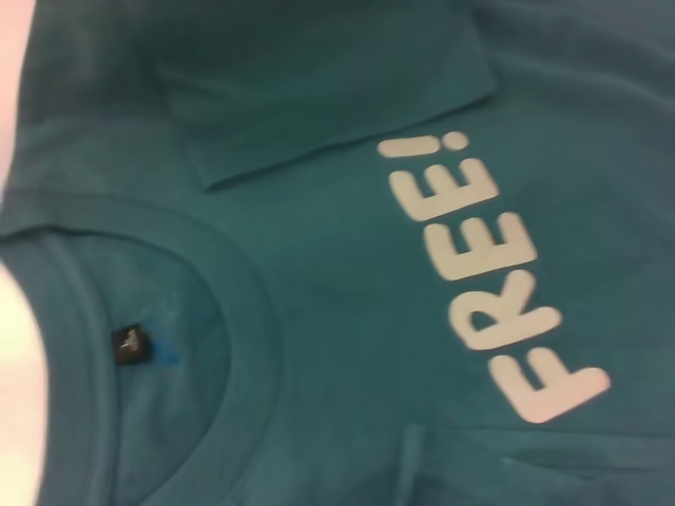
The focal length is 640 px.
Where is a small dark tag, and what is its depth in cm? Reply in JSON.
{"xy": [132, 348], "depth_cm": 29.2}
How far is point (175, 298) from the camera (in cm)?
30.7
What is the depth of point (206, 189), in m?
0.346
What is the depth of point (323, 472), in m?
0.263
